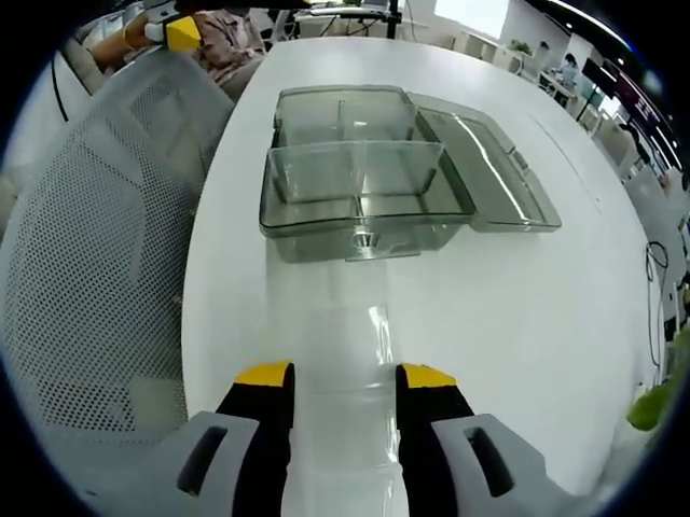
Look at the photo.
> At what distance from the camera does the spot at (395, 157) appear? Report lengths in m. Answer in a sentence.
The z-distance from the camera to the spot at (395, 157) is 0.132 m.
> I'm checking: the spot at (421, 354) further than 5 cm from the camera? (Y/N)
Y.
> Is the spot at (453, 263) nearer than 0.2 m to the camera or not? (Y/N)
Y.
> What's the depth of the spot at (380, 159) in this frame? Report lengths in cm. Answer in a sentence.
The depth of the spot at (380, 159) is 13.4 cm.
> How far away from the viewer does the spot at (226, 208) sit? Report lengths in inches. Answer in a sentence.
The distance from the camera to the spot at (226, 208) is 6.4 in.
